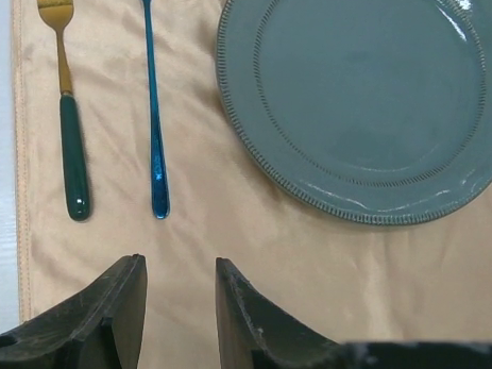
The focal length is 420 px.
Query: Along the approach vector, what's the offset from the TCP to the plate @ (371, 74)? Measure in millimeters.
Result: About 181 millimeters.
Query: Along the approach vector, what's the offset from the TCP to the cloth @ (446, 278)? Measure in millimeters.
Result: About 67 millimeters.
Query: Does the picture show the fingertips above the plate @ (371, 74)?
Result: No.
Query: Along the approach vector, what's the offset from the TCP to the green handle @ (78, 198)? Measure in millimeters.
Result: About 90 millimeters.
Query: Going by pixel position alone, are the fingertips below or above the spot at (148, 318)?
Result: Above.
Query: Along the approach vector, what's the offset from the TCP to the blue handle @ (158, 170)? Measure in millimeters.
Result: About 113 millimeters.
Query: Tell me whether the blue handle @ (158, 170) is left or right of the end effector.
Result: Left.
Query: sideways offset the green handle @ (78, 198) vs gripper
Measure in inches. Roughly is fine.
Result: Left 3 inches.
